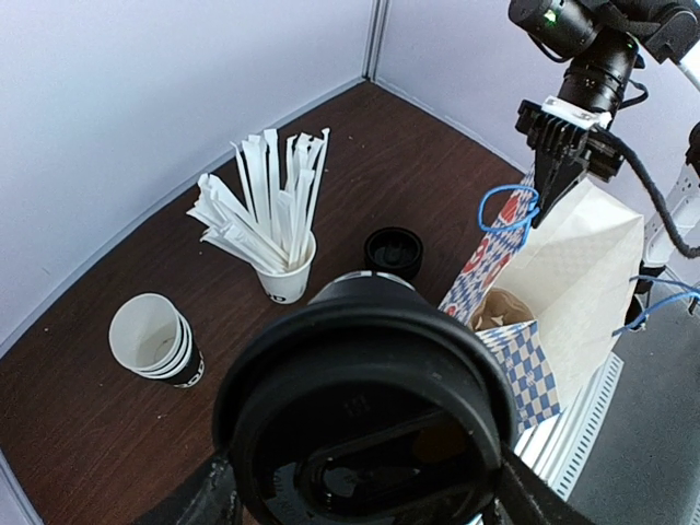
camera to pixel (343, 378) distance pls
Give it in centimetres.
8.0 centimeters
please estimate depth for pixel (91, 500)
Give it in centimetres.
35.0 centimeters
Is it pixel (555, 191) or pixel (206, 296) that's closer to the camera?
Pixel (555, 191)
